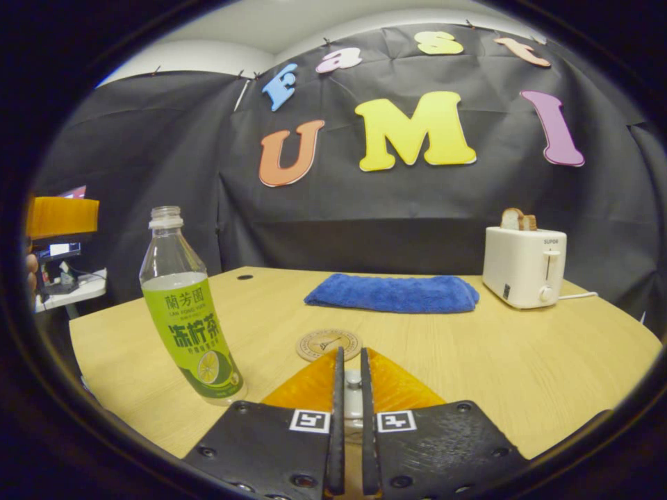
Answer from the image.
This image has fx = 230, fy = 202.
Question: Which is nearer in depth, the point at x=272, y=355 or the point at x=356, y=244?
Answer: Looks like the point at x=272, y=355.

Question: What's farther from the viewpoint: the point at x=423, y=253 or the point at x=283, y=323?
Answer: The more distant is the point at x=423, y=253.

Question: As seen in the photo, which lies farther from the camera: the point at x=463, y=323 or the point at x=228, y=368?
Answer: The point at x=463, y=323 lies farther out.

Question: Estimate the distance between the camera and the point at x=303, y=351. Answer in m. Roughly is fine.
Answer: It's 0.26 meters away.

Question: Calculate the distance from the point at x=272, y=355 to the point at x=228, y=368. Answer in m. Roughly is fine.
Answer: It's about 0.11 meters.

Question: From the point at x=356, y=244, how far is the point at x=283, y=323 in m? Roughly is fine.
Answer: ~0.39 meters

